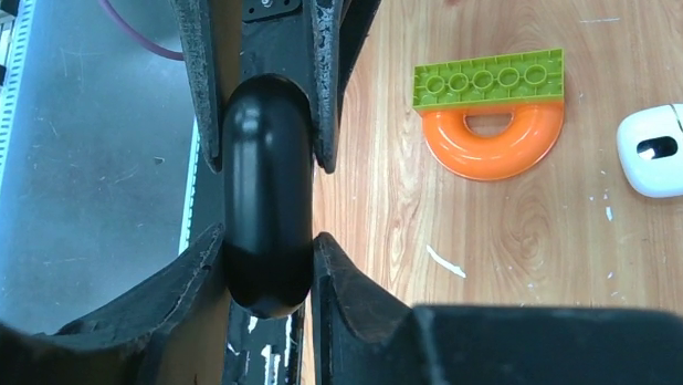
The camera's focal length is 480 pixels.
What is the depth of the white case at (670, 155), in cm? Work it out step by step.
True size ≈ 5.3 cm
Endpoints: (659, 106), (679, 194)
Size in pixels = √((679 - 659)² + (194 - 106)²) = 90 px
Distance from the camera = focal length × true size / size in pixels = 480 × 5.3 / 90 = 28.3 cm
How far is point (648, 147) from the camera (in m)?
0.274
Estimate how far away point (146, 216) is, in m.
0.493
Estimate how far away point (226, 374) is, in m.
0.101
